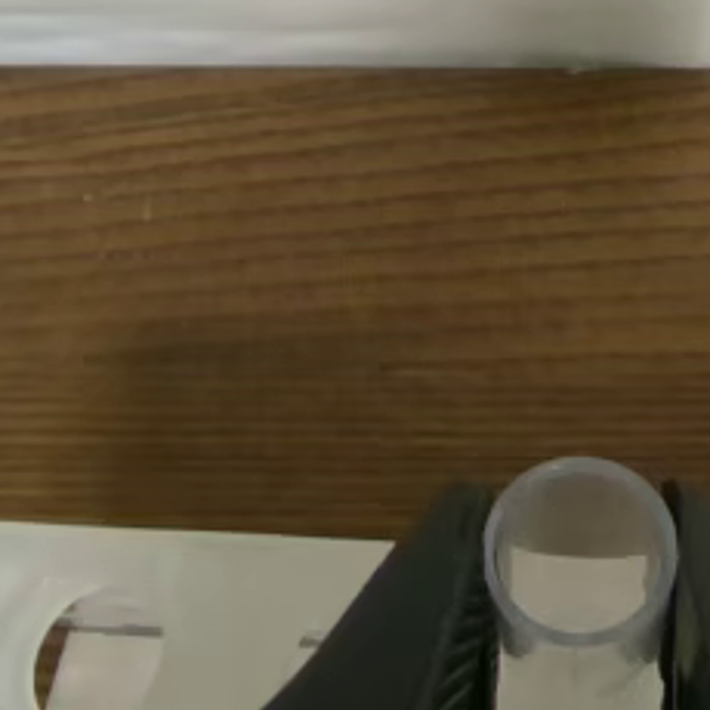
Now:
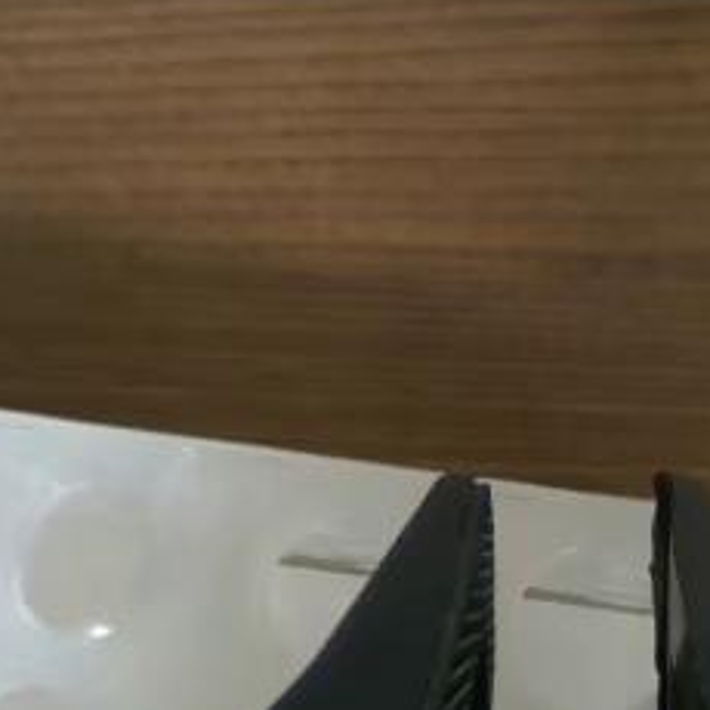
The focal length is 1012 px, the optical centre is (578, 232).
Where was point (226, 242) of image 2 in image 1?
[485, 357]
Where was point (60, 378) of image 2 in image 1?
[335, 511]
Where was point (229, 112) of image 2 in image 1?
[466, 219]
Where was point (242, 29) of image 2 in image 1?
[464, 131]
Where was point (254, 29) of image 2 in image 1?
[476, 130]
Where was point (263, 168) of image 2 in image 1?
[510, 276]
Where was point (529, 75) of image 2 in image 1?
out of view
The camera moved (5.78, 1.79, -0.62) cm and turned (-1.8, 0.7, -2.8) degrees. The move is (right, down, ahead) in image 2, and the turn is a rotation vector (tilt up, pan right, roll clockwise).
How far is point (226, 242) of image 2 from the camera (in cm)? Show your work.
Same point in image 1: (485, 357)
Lens distortion: small
Corrected for the turn = (485, 357) rotated by (1.8, -0.7, 2.8) degrees = (468, 320)
Shift in x = 468 - 226 = 242 px
Pixels from centre = 468 - 578 = -110 px
Depth = (focal length * move right - pixels from centre * move ahead) / shift = (1012 * 5.78 - (-110) * (-0.62)) / 242 = (5849.36 - 68.2) / 242 = 5781.16 / 242 = 23.9 cm
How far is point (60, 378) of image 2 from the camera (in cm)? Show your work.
Same point in image 1: (335, 511)
Lens distortion: small
Corrected for the turn = (335, 511) rotated by (1.8, -0.7, 2.8) degrees = (311, 465)
Shift in x = 311 - 60 = 251 px
Pixels from centre = 311 - 578 = -267 px
Depth = (focal length * move right - pixels from centre * move ahead) / shift = (1012 * 5.78 - (-267) * (-0.62)) / 251 = (5849.36 - 165.54) / 251 = 5683.82 / 251 = 22.6 cm
